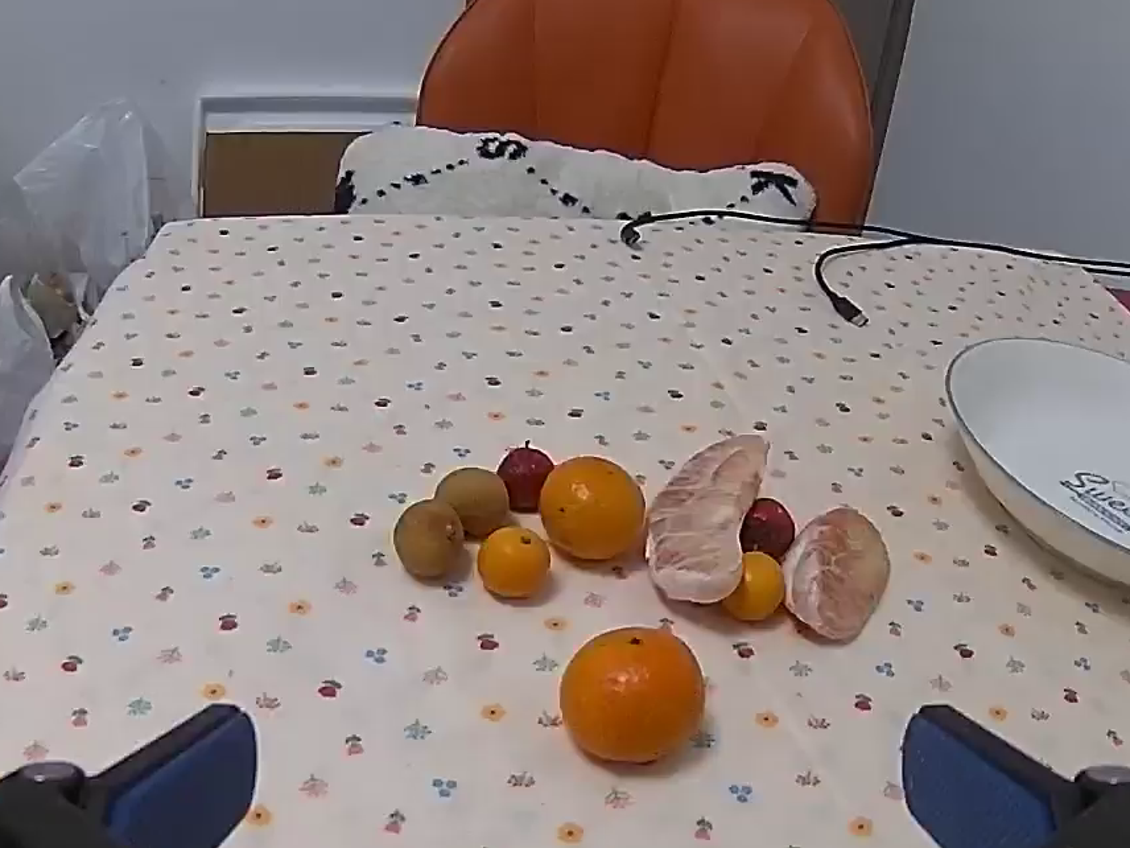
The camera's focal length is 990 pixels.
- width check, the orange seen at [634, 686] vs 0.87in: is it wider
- yes
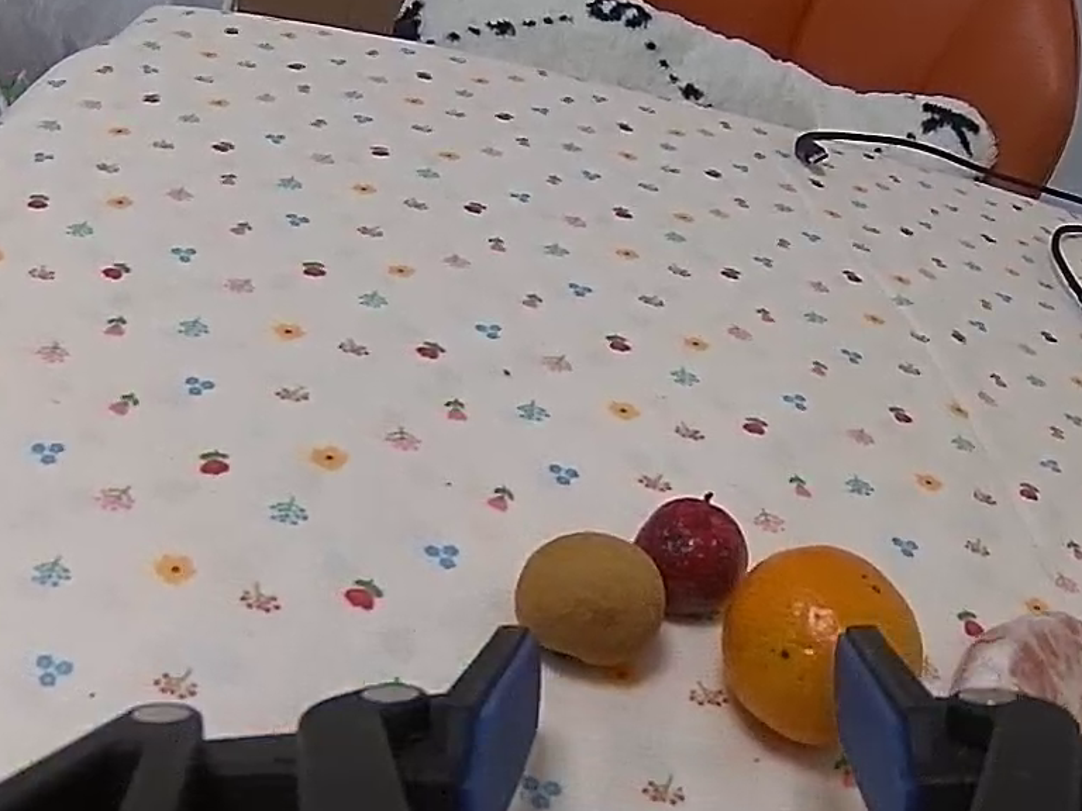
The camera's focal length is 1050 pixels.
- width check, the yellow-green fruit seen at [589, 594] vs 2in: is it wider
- no
